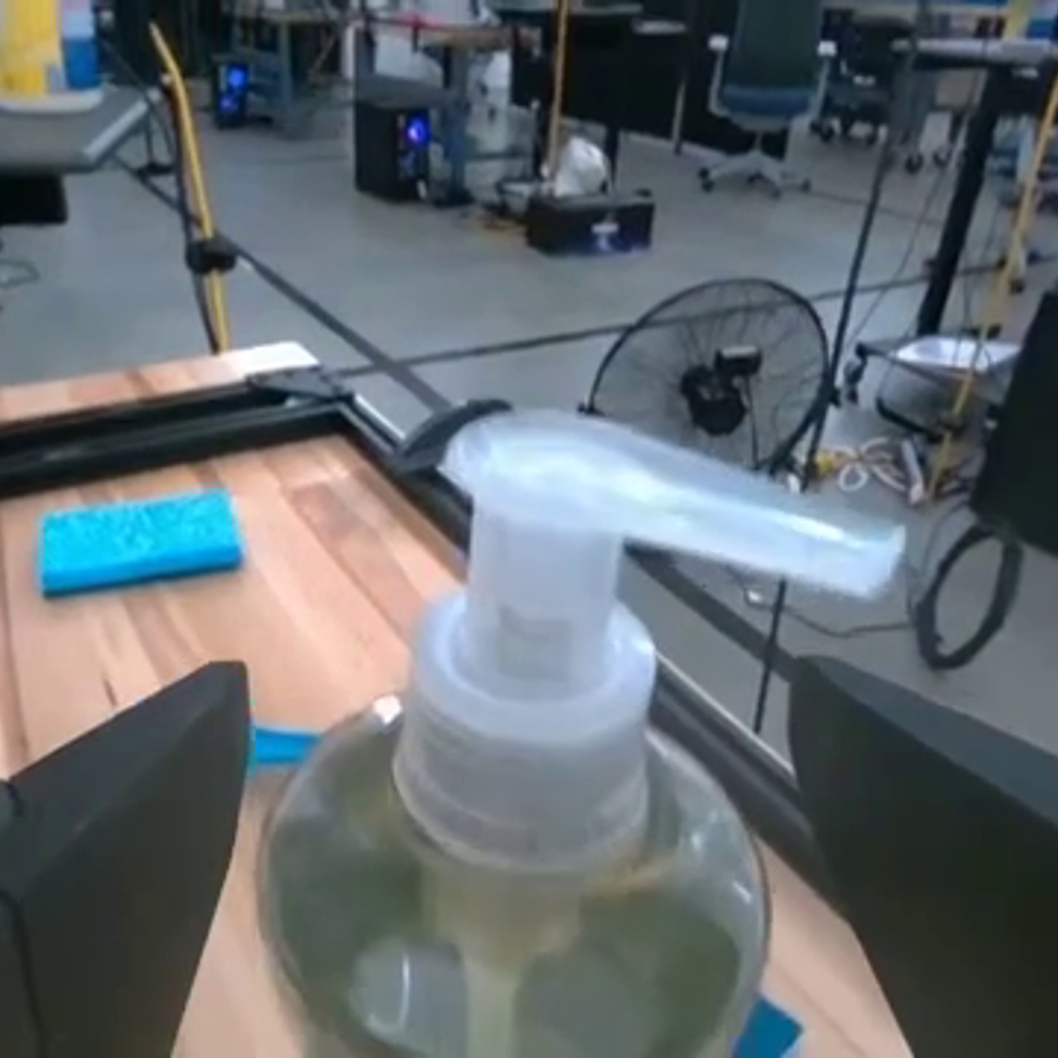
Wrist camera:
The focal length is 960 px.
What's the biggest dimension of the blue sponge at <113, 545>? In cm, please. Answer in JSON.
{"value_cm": 10.4}
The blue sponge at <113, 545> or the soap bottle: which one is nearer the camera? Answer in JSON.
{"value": "soap bottle"}
